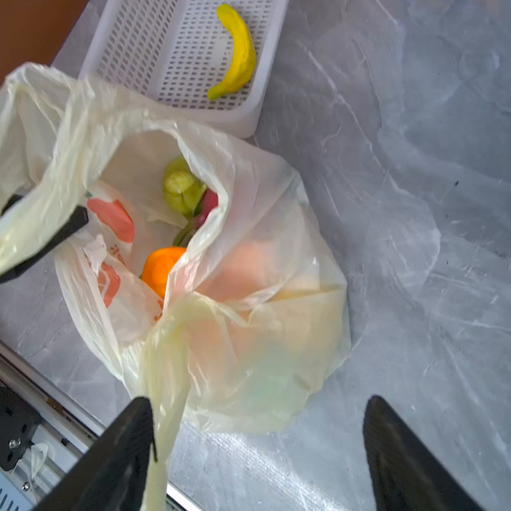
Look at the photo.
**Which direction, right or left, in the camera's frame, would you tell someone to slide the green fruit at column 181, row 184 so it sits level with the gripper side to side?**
Right

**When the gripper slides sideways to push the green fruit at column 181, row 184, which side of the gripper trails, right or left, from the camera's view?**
Right

